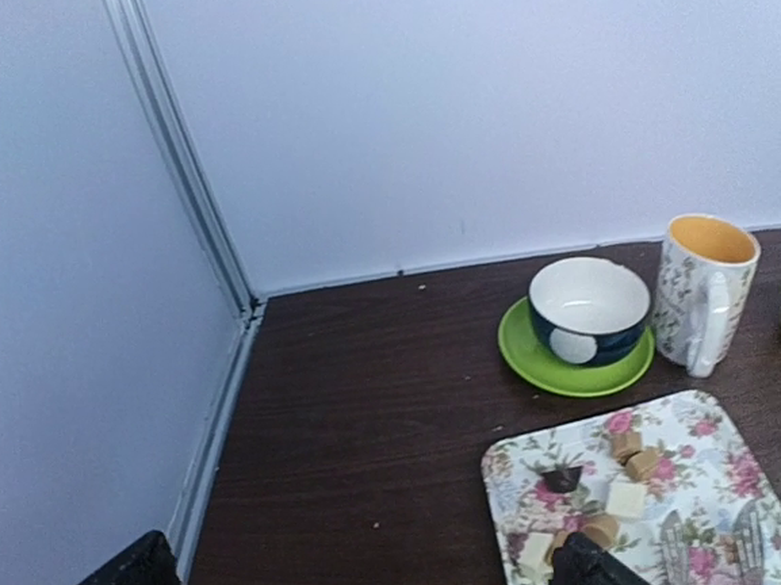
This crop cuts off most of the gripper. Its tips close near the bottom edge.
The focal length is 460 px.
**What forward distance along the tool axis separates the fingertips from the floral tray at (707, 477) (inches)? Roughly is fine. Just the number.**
5

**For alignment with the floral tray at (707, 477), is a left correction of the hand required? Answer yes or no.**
no

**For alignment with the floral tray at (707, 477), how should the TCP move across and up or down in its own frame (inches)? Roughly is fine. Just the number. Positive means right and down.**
10, 5

